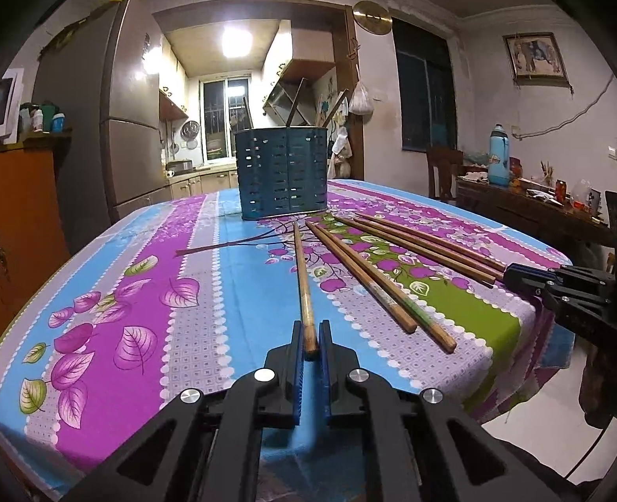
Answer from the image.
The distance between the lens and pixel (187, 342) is 12.6 cm.
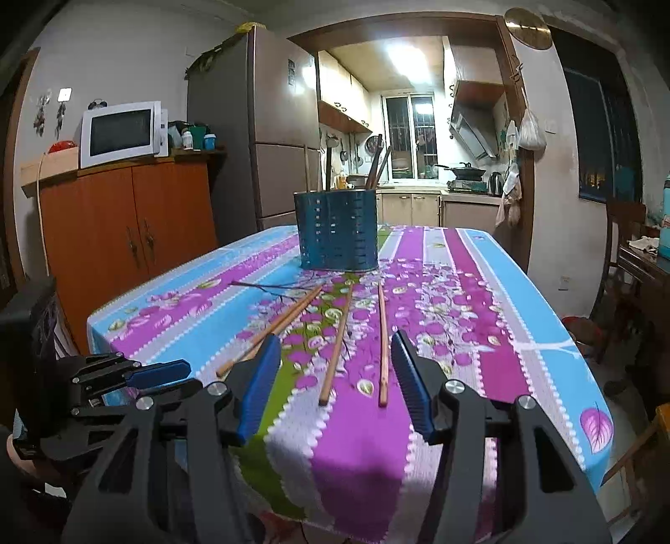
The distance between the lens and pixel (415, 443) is 13.8 cm.
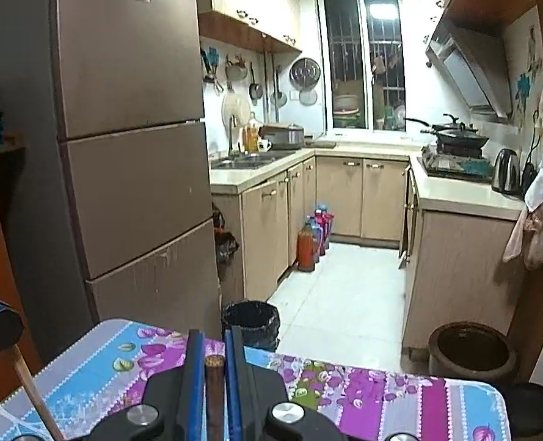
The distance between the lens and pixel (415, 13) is 280.3 cm.
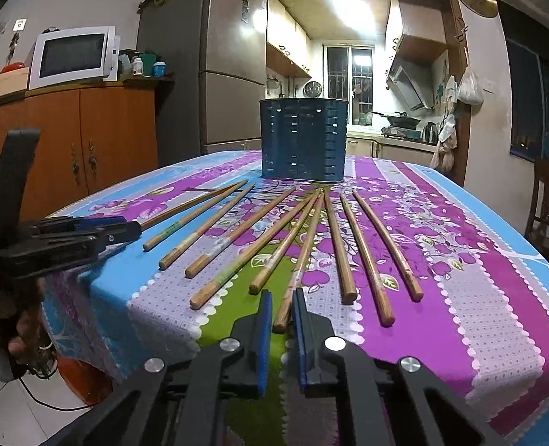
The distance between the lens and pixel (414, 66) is 169.0 cm.
